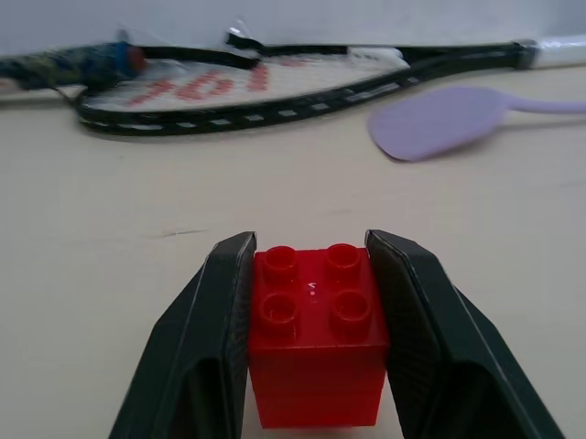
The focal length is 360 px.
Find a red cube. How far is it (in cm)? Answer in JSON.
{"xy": [316, 337], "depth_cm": 7.5}
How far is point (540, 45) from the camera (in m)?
0.429
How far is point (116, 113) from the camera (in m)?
0.304
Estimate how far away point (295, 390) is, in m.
0.084
